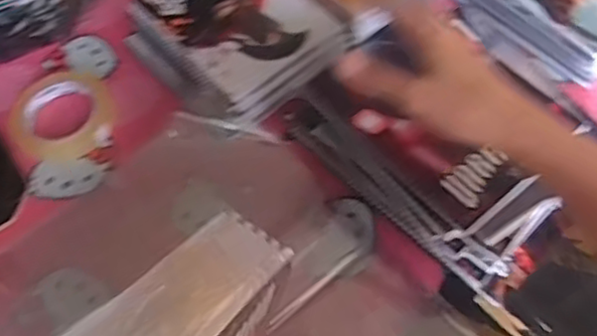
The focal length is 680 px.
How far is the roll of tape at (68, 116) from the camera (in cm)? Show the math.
Opposite edges: (8, 116), (114, 116)
True size ≈ 11.4 cm
Size in pixels = 114 − 8 = 106 px
Distance from the camera = focal length × true size / size in pixels = 680 × 11.4 / 106 = 73.1 cm
